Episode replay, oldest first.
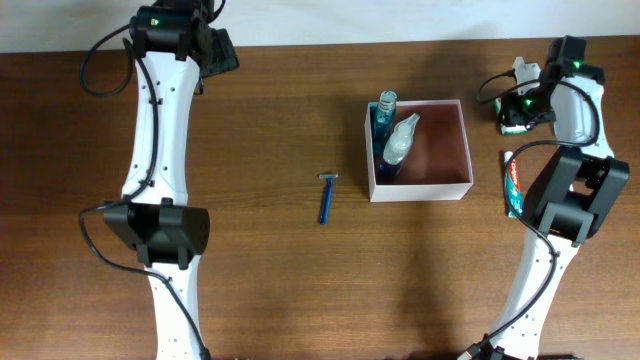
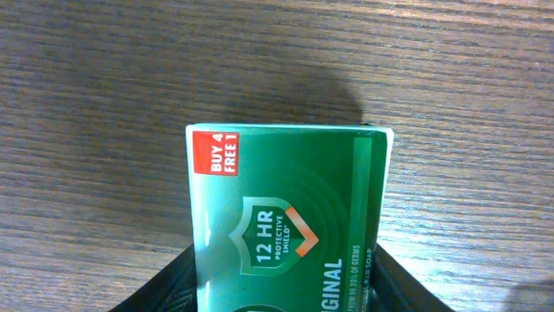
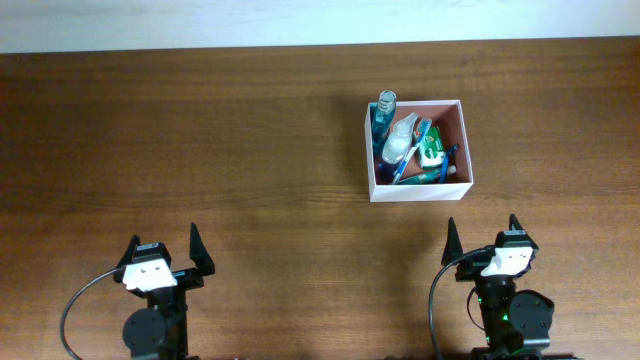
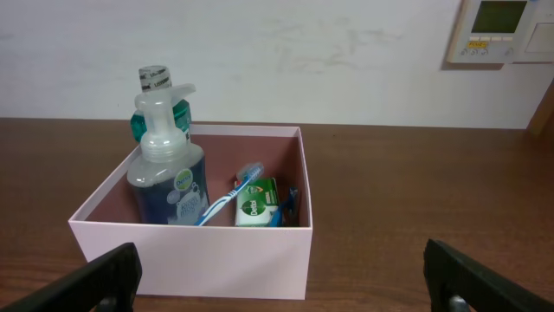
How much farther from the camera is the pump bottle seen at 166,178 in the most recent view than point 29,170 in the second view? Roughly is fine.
157 mm
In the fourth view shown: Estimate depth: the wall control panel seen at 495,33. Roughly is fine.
514 mm
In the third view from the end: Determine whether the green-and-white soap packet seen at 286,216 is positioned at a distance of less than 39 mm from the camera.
no
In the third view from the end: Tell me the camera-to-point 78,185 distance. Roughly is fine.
106 mm
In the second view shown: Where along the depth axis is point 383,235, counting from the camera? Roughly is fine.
106 mm
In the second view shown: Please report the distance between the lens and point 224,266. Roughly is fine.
71 mm
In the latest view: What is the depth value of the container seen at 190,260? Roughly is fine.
233 mm
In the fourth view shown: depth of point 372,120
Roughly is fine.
625 mm
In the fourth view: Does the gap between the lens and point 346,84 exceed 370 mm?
yes
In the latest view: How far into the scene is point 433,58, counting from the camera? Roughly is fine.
554 mm
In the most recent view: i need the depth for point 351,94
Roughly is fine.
596 mm
